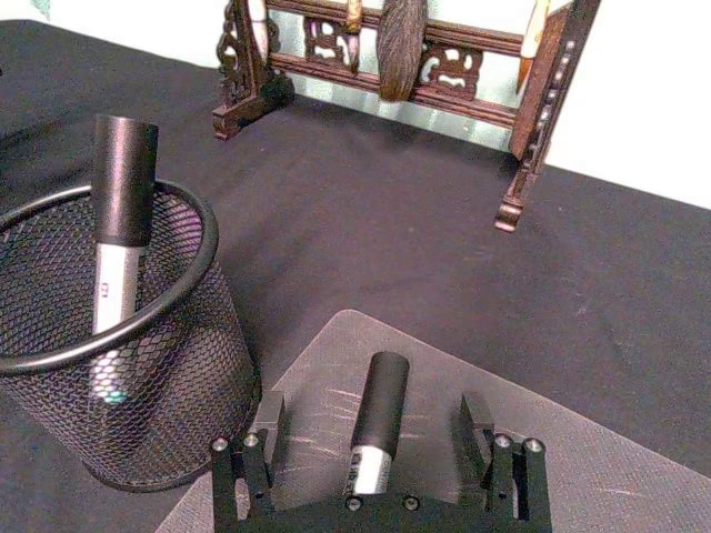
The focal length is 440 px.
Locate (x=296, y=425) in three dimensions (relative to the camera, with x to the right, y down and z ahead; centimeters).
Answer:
(-2.6, 7.3, 19.9)

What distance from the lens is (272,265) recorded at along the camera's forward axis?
0.27 meters

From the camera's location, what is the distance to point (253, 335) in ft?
0.78

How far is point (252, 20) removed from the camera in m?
0.34

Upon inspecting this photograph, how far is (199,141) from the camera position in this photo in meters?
0.38

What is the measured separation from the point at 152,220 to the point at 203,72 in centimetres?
38.6

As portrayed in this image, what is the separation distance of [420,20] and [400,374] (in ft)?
0.70

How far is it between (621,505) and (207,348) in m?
0.17

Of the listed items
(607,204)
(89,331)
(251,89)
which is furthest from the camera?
(251,89)

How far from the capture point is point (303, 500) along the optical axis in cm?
17.7

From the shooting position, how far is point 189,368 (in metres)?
0.15

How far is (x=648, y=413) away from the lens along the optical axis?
0.666 ft

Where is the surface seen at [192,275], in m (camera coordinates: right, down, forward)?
(-0.048, 0.003, 0.131)

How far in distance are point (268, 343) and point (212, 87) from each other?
1.129 ft

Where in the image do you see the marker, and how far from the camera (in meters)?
(381, 400), 0.188 meters

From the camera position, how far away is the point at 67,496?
0.18m

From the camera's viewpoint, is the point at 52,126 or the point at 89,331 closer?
the point at 89,331

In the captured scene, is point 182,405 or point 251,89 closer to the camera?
point 182,405
